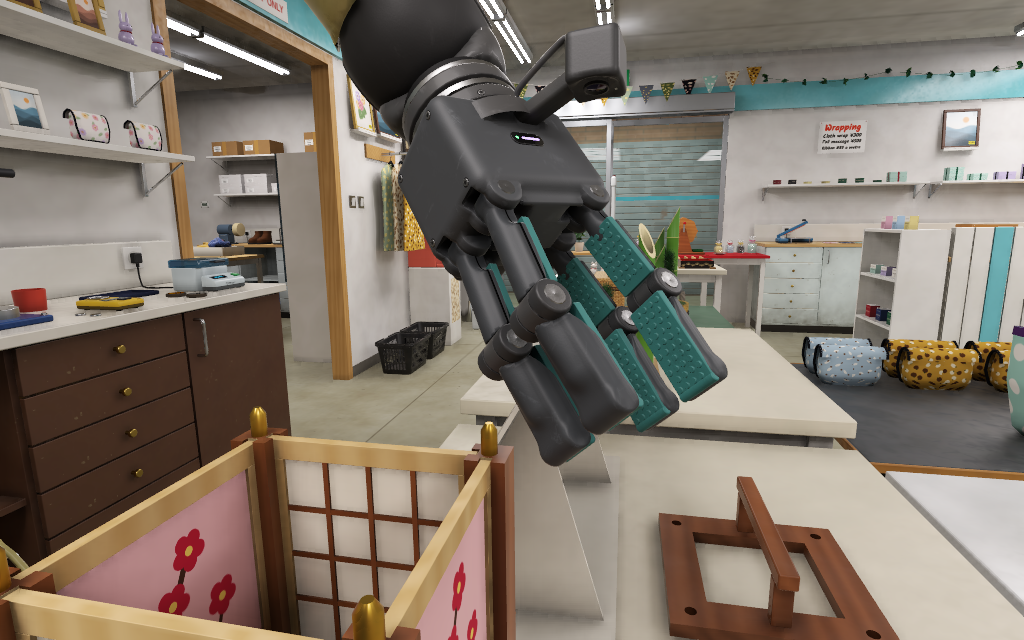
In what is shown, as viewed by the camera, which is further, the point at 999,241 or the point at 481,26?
the point at 999,241

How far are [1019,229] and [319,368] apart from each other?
15.105 ft

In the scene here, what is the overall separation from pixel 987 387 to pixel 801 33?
4750 millimetres

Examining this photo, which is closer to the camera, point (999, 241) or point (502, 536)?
point (502, 536)

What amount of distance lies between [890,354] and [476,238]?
1.361 metres

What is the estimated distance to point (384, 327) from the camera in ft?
14.553

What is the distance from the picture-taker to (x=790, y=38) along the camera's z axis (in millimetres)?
4945

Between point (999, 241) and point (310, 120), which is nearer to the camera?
point (999, 241)

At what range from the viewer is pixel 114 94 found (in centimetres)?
205.6

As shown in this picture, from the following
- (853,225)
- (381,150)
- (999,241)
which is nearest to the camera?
(999,241)

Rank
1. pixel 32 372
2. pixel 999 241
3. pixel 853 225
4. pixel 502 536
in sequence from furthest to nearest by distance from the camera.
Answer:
pixel 853 225 → pixel 999 241 → pixel 32 372 → pixel 502 536

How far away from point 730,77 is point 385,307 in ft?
13.240

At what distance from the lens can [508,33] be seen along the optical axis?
4.586m

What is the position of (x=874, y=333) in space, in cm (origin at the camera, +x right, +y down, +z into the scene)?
(258.2, 9.6, 388.2)

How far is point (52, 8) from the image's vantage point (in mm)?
1828

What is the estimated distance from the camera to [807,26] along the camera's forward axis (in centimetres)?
463.9

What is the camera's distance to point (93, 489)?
1.445 m

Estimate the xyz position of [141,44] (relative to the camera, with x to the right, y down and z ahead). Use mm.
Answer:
(-1471, -1094, 2164)

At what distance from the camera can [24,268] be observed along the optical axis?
5.635 feet

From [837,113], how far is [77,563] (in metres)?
6.448

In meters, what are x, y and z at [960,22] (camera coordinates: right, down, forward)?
(3.771, -2.501, 4.582)

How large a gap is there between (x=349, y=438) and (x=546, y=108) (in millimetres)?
2796

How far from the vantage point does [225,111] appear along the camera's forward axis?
6.604 metres
